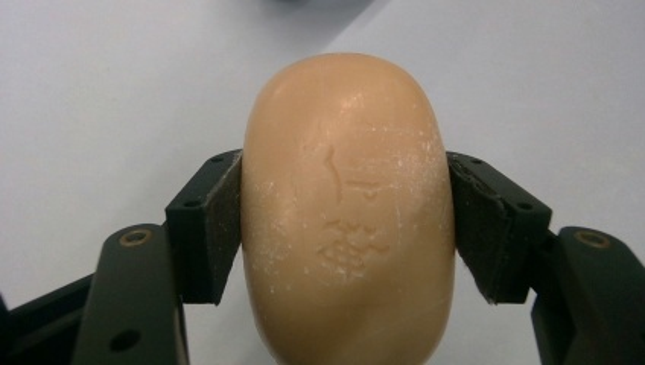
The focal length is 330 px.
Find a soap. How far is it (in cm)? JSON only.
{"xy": [347, 225], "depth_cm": 7.8}
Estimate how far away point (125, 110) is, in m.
0.197
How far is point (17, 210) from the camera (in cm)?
18.3
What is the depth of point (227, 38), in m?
0.208
